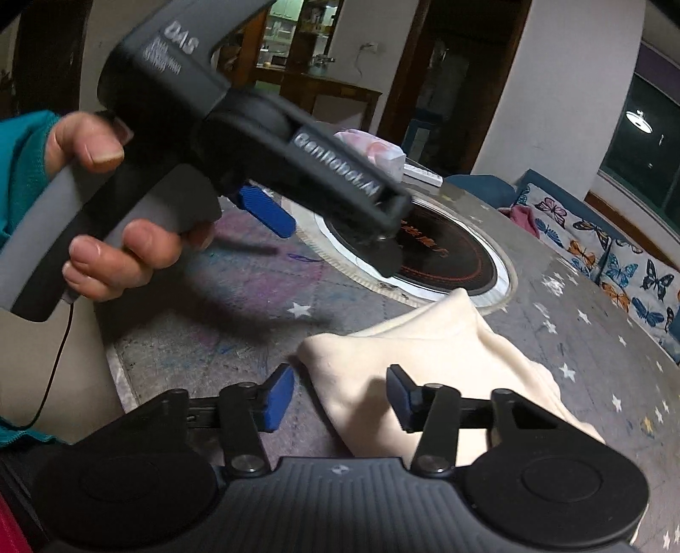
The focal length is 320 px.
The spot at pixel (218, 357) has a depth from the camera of 17.9 cm.
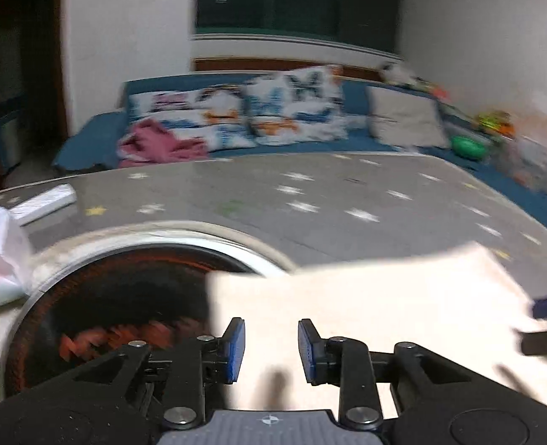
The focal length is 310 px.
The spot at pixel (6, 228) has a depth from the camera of 20.6 cm.
